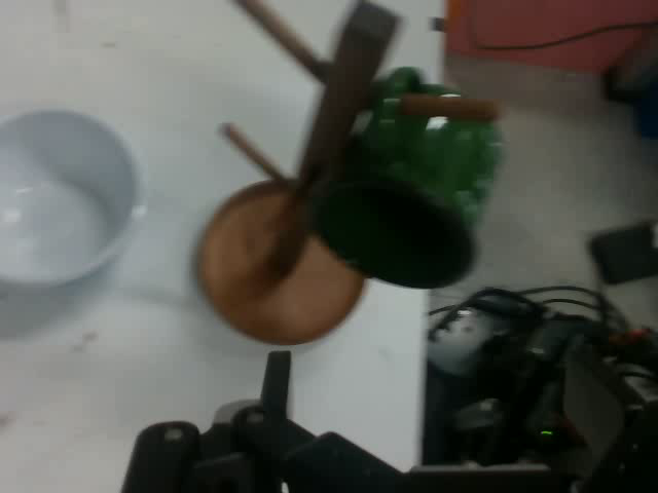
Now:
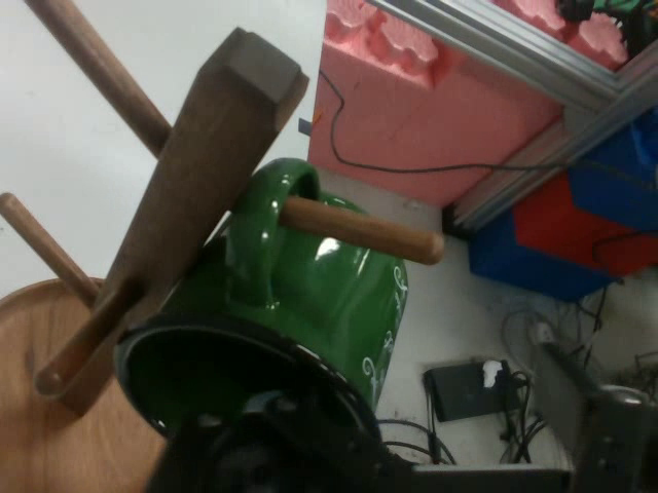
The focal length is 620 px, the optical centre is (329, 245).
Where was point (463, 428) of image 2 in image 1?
[633, 289]
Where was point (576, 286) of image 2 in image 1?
out of view
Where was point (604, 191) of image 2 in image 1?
out of view
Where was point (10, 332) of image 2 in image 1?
[231, 225]
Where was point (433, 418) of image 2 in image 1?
[601, 282]
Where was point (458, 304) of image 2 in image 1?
[623, 170]
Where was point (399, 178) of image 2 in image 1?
[548, 49]
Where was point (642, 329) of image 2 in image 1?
out of view
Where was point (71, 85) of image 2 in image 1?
[238, 34]
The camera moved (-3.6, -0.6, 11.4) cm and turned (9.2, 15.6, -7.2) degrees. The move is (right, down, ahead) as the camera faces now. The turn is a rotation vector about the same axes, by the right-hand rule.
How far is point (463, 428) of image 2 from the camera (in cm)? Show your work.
Same point in image 1: (633, 289)
Lens distortion: small
Without the rotation = (633, 289) rotated by (-9.2, -15.6, 7.2) degrees = (436, 409)
Shift in x = 436 - 463 = -27 px
Pixels from centre = 436 - 329 = 107 px
Depth = (focal length * move right - pixels from centre * move ahead) / shift = (620 * (-3.6) - 107 * 11.4) / (-27) = (-2232 - 1219.8) / (-27) = -3451.8 / (-27) = 127.8 cm
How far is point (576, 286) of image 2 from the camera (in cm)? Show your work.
Same point in image 1: out of view, so can't triangulate
Depth: about 151.0 cm
